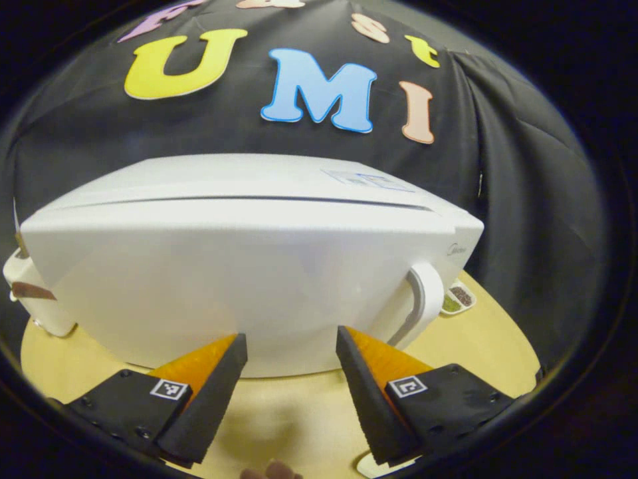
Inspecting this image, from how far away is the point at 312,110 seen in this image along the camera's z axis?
54.2 cm

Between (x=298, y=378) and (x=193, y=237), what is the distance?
269mm

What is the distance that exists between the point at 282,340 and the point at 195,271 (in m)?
0.11

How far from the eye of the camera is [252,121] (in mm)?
497

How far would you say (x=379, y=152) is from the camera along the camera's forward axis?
0.68 m

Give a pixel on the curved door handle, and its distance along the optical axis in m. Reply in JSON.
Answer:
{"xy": [422, 303], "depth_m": 0.138}

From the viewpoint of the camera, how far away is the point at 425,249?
15.2 centimetres

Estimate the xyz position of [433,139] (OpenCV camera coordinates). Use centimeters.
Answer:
(49.6, -46.5, 69.8)

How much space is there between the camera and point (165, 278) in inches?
4.04

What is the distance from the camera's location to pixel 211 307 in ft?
0.41

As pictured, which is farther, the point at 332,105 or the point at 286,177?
the point at 332,105

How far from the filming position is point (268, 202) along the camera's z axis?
0.12 metres

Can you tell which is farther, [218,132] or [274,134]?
[274,134]

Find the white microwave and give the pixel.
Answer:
(261, 179)

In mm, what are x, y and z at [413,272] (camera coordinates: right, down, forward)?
(75, 29, 154)

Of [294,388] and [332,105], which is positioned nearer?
[294,388]

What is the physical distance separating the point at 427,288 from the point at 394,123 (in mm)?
742

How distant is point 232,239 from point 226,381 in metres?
0.09

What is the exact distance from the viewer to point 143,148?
379 millimetres
